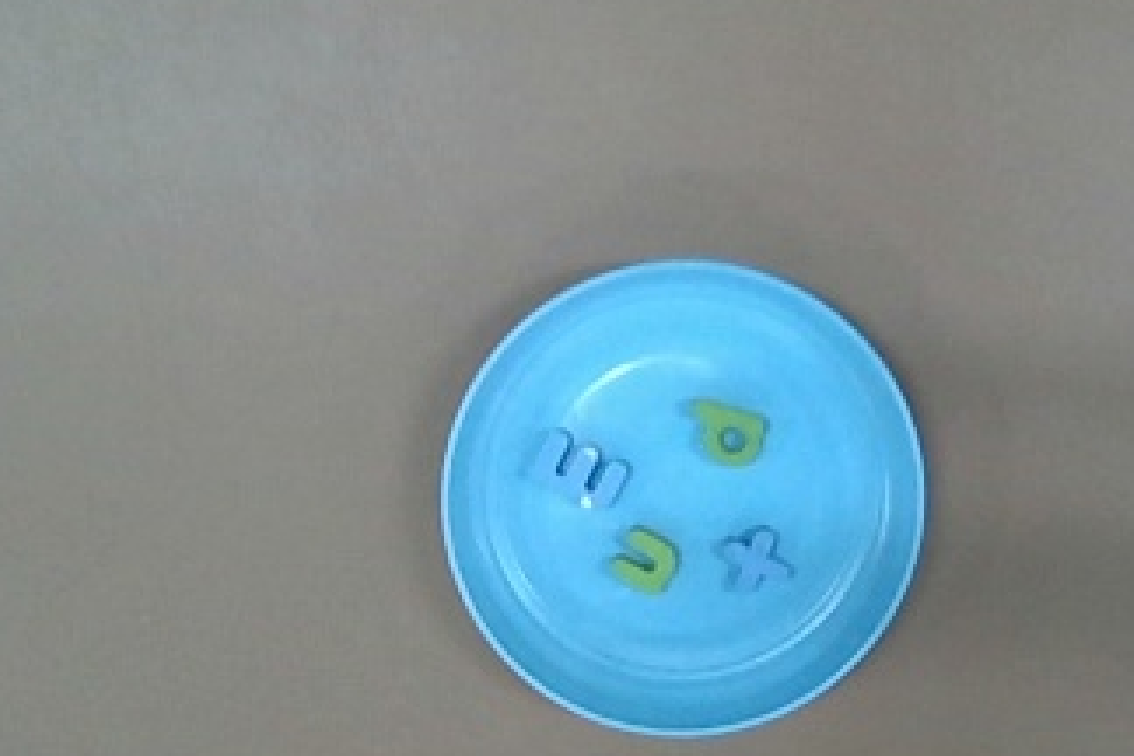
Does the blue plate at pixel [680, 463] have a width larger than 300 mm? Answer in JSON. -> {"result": false}
